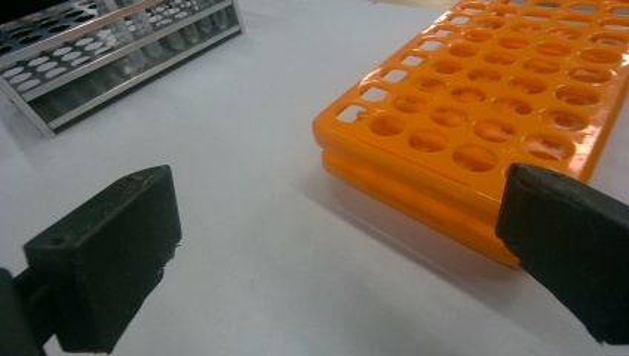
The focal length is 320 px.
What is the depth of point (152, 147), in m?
0.26
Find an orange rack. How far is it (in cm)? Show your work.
Position in the image: (505, 95)
Edge pixels: (401, 47), (601, 151)
Span in the image = √((601 − 401)² + (151 − 47)²) = 225 px
Real span ≈ 12.8 cm
Distance from the camera = focal length × real span ÷ span in the image = 320 × 12.8 ÷ 225 = 18.2 cm
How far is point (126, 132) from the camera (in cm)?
28.4
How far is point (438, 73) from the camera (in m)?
0.19
